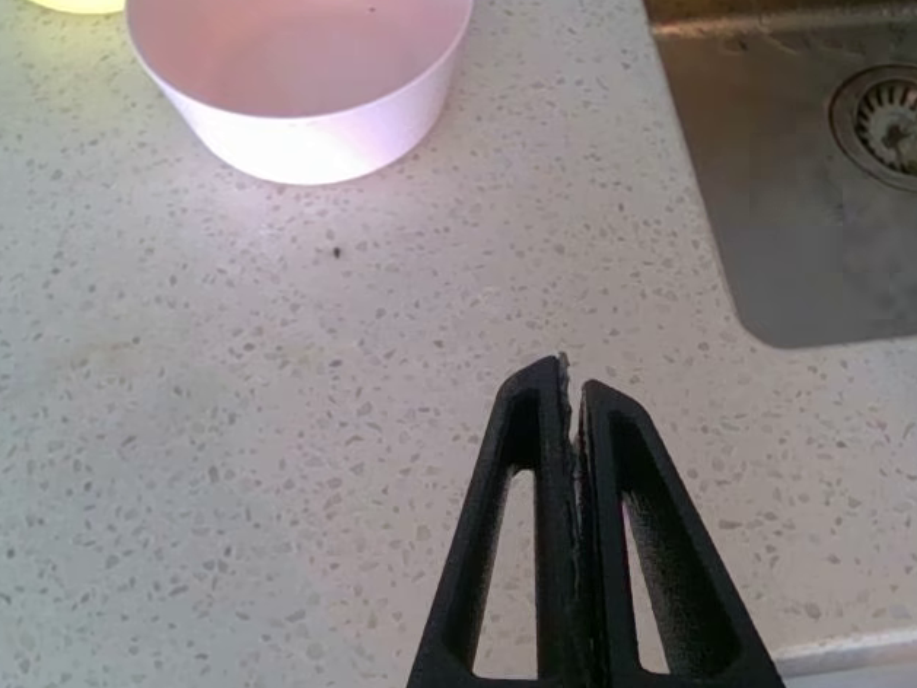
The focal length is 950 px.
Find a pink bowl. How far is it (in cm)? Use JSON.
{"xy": [302, 38], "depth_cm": 36.2}
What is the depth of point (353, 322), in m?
0.321
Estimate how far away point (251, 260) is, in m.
0.333
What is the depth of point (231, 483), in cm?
29.8
